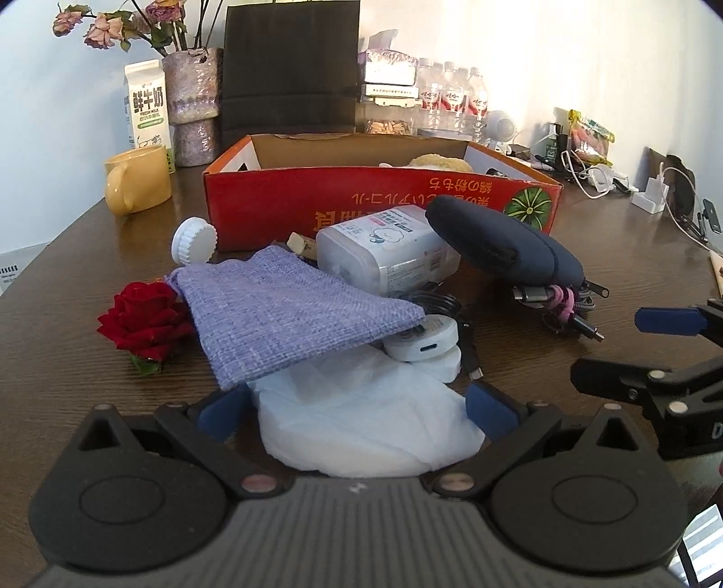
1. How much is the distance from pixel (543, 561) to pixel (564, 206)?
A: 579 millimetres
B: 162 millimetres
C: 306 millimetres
A: 579 millimetres
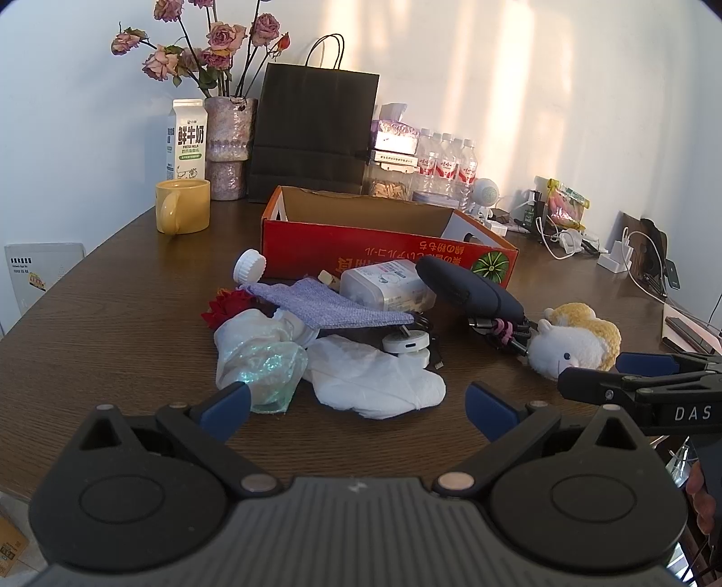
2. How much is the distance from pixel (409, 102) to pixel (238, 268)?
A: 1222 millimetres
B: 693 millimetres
B: 693 millimetres
